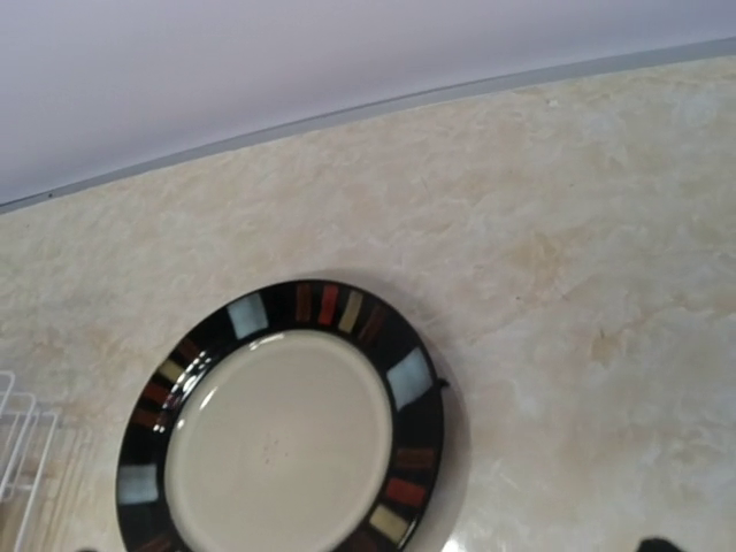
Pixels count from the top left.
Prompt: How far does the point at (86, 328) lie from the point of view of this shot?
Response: About 505 mm.

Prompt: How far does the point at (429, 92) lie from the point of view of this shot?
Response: About 505 mm.

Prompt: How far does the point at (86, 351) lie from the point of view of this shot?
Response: About 488 mm.

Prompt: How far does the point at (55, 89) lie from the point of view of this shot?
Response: About 579 mm.

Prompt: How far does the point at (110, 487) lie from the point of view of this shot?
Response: About 394 mm.

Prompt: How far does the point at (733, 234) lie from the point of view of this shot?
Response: About 316 mm.

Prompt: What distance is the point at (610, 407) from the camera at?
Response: About 294 mm.

